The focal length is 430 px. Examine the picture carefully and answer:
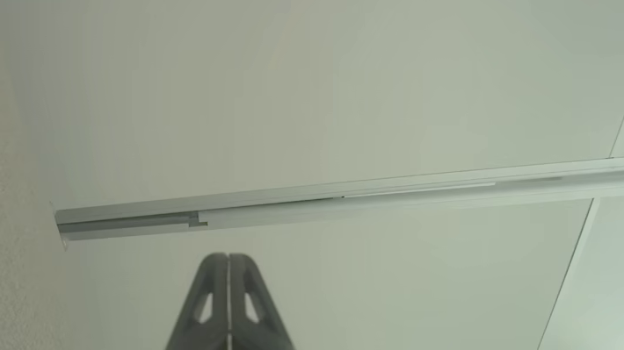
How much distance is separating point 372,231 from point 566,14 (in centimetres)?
45.9

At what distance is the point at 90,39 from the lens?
1.965ft

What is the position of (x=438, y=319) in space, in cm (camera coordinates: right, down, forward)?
(28.1, 32.4, 98.1)

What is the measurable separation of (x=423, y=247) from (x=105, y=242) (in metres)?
0.62

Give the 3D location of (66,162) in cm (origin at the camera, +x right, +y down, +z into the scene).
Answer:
(-39.4, -2.4, 64.8)

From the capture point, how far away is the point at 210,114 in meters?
0.69

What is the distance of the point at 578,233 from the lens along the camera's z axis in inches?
38.17

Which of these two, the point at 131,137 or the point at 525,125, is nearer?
the point at 131,137

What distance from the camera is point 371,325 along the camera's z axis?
3.105ft

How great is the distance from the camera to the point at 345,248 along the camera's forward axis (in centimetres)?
85.7

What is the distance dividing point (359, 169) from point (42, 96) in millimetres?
530

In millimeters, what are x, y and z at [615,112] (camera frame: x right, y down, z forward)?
(533, -106, 870)

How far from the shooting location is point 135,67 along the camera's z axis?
0.63 metres

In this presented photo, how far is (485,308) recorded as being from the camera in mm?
998

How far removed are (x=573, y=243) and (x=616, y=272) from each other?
16.6 cm

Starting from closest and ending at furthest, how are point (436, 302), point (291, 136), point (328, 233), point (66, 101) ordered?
point (66, 101) < point (291, 136) < point (328, 233) < point (436, 302)

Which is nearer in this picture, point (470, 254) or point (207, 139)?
point (207, 139)

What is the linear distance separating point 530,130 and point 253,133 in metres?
0.49

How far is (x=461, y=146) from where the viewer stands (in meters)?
0.82

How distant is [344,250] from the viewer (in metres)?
0.86

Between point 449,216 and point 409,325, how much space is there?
274mm

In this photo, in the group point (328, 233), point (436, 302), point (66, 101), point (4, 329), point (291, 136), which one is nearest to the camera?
point (4, 329)

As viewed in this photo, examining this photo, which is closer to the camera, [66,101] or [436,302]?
[66,101]
